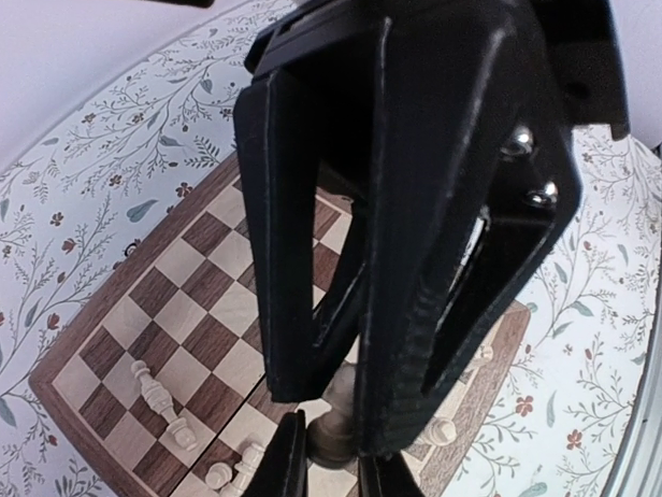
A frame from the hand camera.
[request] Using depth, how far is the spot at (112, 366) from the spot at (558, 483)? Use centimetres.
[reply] 35.6 cm
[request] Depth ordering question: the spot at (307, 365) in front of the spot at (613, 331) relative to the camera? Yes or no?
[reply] yes
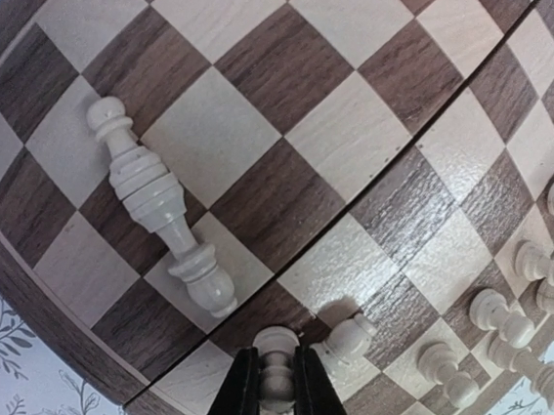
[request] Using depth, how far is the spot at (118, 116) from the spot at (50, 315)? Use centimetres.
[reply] 7.6 cm
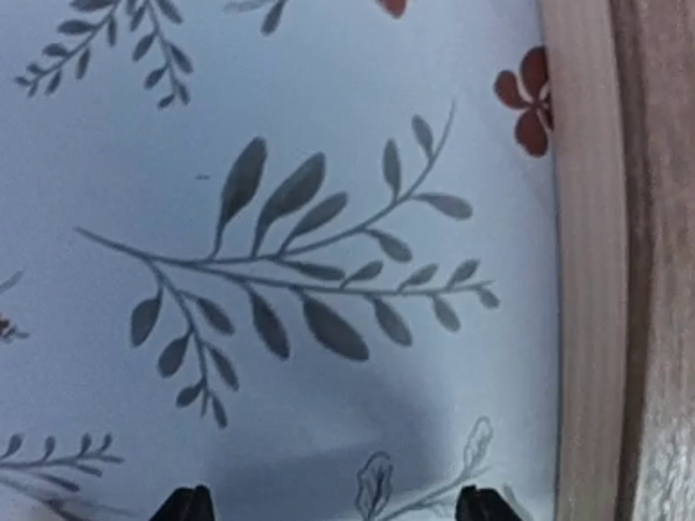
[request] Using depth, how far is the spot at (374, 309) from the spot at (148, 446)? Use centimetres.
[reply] 4.6 cm
